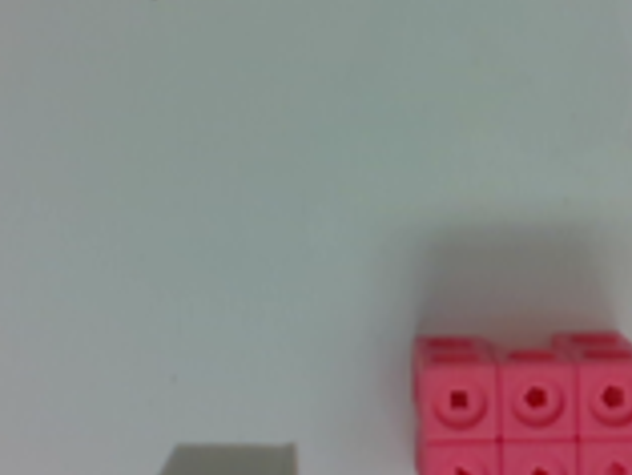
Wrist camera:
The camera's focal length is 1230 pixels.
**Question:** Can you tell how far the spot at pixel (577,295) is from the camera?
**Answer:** 34 cm.

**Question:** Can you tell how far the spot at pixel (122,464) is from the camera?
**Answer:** 34 cm.

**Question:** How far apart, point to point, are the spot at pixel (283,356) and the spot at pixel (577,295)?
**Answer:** 8 cm.

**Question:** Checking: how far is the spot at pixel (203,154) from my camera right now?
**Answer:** 33 cm.

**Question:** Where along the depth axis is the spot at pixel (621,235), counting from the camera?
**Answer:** 34 cm.

